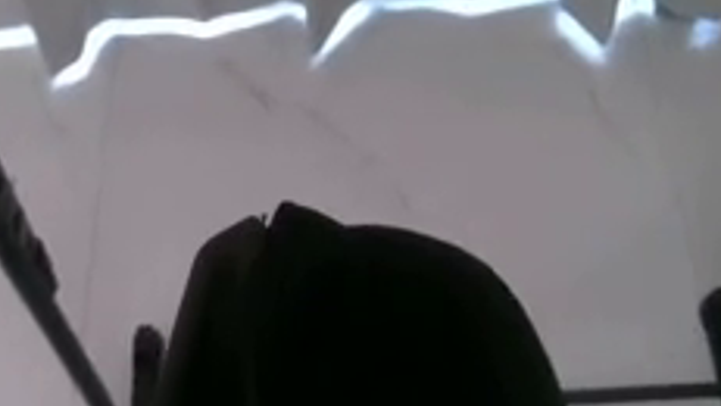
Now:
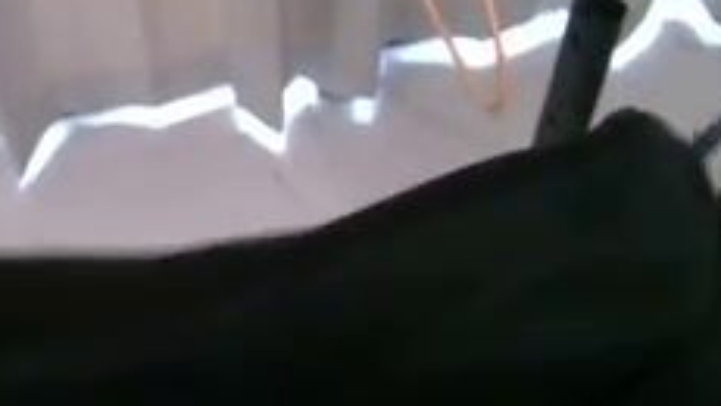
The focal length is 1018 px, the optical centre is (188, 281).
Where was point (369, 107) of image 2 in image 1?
[713, 31]
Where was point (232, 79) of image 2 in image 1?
out of view
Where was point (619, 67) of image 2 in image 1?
out of view
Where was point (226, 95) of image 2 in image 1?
out of view
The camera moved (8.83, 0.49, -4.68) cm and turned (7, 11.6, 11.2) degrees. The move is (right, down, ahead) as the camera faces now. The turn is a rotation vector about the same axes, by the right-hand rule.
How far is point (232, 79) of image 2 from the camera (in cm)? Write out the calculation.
Same point in image 1: out of view, so can't triangulate
Estimated depth ≈ 163.3 cm
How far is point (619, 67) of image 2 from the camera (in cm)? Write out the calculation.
Same point in image 1: out of view, so can't triangulate
Estimated depth ≈ 167.8 cm
